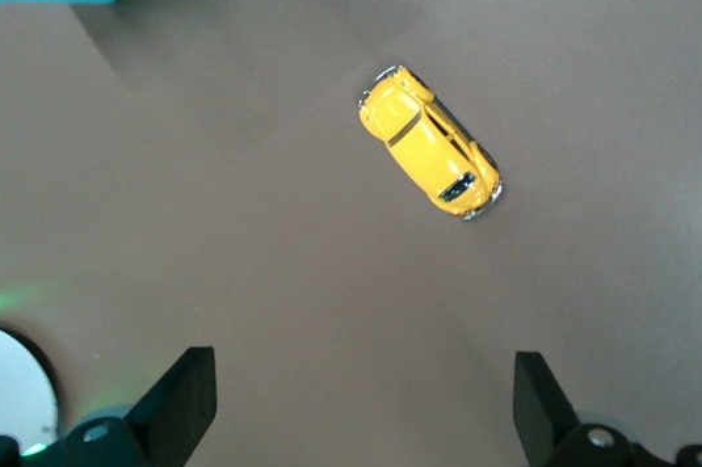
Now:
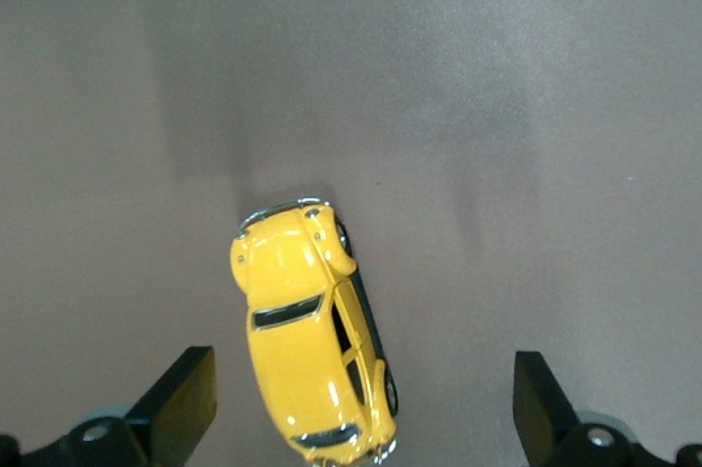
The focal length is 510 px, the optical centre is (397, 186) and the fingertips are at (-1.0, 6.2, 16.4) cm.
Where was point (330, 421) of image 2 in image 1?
[455, 177]
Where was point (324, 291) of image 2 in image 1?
[420, 110]
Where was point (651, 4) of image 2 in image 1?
out of view
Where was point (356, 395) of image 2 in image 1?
[463, 157]
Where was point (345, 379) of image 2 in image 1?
[452, 149]
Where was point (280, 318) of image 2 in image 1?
[402, 134]
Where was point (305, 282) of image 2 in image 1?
[407, 111]
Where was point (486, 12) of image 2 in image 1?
out of view
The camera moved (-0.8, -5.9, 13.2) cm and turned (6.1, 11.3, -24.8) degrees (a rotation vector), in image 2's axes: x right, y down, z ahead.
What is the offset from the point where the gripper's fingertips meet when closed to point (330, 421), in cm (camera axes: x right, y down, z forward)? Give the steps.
Same point in image 1: (455, 177)
Lens distortion: small
Corrected for the turn = (455, 177) rotated by (-6.1, -11.3, 24.8) degrees = (344, 234)
Shift in y = 234 - 421 = -187 px
Pixels from centre = 234 - 186 = 48 px
Depth = (focal length * move down - pixels from centre * move ahead) / shift = (510 * (-5.9) - 48 * 13.2) / (-187) = (-3009 - 633.6) / (-187) = -3642.6 / (-187) = 19.5 cm
Right of the camera = (x - centre x) * depth / focal length = (330 - 397) * 19.5 / 510 = -2.6 cm
Down from the camera = (y - centre y) * depth / focal length = (421 - 186) * 19.5 / 510 = 9.0 cm
Offset = (right, down, depth) - fingertips = (-2.6, 9.0, 19.5) - (-1.0, 6.2, 16.4) = (-1.6, 2.8, 3.1) cm
Between the fingers? no
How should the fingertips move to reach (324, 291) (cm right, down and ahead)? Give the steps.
Same point in image 1: (420, 110)
Lens distortion: small
Corrected for the turn = (420, 110) rotated by (-6.1, -11.3, 24.8) degrees = (340, 158)
Shift in y = 158 - 291 = -133 px
Pixels from centre = 158 - 186 = -28 px
Depth = (focal length * move down - pixels from centre * move ahead) / shift = (510 * (-5.9) - (-28) * 13.2) / (-133) = (-3009 - (-369.6)) / (-133) = -2639.4 / (-133) = 19.8 cm
Right of the camera = (x - centre x) * depth / focal length = (324 - 397) * 19.8 / 510 = -2.8 cm
Down from the camera = (y - centre y) * depth / focal length = (291 - 186) * 19.8 / 510 = 4.1 cm
Offset = (right, down, depth) - fingertips = (-2.8, 4.1, 19.8) - (-1.0, 6.2, 16.4) = (-1.8, -2.1, 3.4) cm
Between the fingers? no
